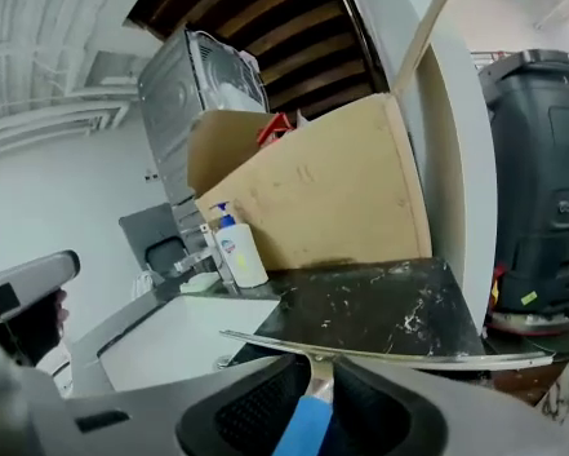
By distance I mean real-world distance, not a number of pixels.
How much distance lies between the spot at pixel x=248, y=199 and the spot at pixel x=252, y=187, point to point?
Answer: approx 31 millimetres
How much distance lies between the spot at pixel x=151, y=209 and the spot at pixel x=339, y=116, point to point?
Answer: approx 2443 millimetres
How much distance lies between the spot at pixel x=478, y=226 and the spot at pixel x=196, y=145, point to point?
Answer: approx 770 millimetres
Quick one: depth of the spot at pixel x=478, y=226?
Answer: Estimated at 374 millimetres.
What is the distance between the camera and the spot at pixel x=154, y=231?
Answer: About 2052 millimetres.
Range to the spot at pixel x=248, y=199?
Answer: Maybe 425 millimetres.
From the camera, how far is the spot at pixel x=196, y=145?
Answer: 484 millimetres, roughly.
